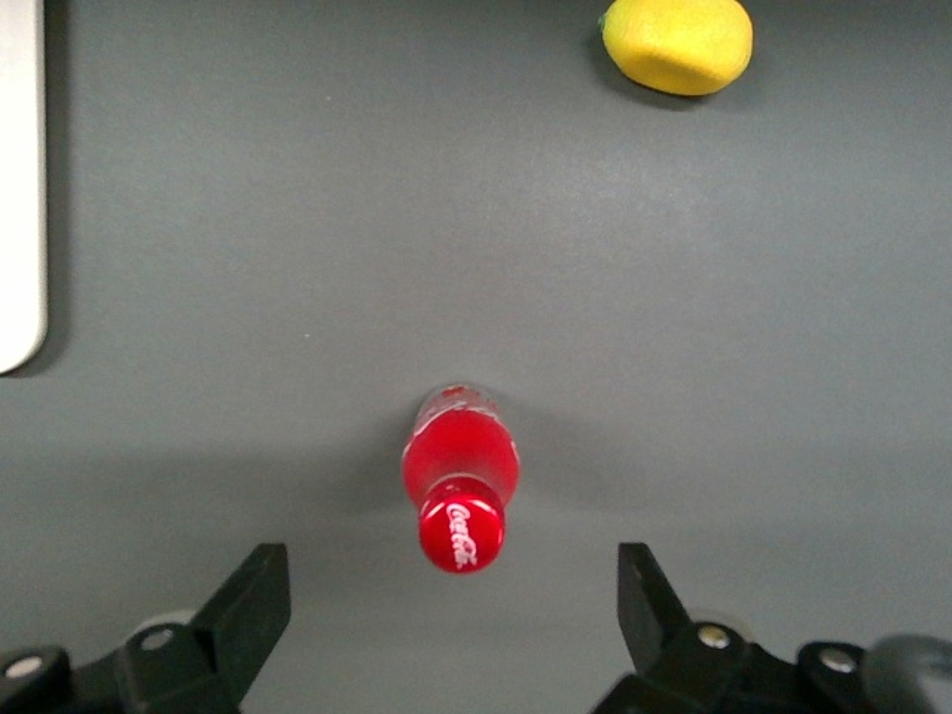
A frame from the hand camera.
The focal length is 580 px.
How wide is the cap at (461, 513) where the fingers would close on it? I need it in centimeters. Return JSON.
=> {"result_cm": 2.6}
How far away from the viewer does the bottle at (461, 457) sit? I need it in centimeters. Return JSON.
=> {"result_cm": 20.9}
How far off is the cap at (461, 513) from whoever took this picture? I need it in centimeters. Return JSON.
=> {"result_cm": 17.4}
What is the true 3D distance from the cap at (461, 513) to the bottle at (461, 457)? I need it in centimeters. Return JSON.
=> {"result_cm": 3.7}
